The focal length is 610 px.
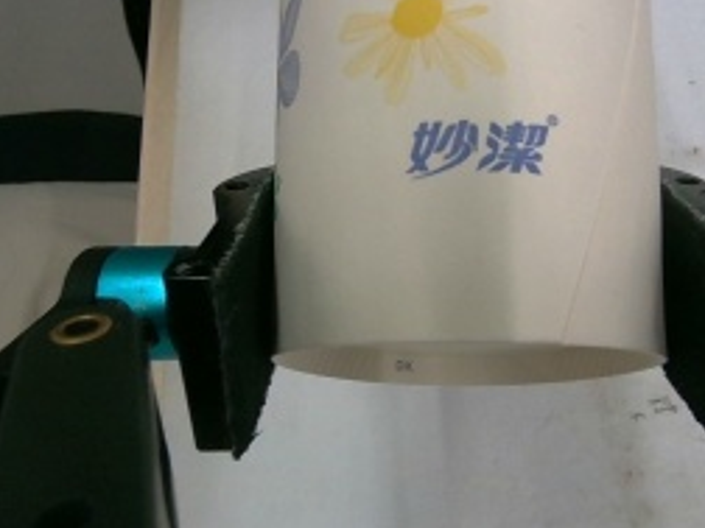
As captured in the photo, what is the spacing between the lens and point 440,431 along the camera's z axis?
0.20 m

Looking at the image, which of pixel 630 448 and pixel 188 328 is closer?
pixel 188 328

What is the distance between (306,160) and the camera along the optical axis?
0.276 feet

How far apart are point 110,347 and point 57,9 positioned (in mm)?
1337

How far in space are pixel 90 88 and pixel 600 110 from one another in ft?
3.83

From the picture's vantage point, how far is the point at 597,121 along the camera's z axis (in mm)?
75

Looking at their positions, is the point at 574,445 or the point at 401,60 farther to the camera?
the point at 574,445

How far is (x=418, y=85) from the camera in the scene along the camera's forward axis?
0.244 feet

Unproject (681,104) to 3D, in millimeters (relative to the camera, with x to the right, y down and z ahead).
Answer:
(141, -69, 247)

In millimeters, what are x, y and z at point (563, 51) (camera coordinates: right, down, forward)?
(27, -27, 73)

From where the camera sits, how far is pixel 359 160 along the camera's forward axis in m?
0.08

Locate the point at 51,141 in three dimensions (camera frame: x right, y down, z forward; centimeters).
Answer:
(-23.1, -9.6, 48.7)

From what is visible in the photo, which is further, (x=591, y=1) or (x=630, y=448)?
(x=630, y=448)

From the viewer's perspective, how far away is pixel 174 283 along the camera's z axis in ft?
0.25

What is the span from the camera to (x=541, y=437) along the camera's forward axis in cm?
19.3

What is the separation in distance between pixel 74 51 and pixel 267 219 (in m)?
1.22

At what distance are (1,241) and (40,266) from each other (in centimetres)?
3.2

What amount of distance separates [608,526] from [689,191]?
0.13 m

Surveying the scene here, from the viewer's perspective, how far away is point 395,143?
7.6 cm

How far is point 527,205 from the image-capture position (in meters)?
0.07

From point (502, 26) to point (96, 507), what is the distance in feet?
0.22
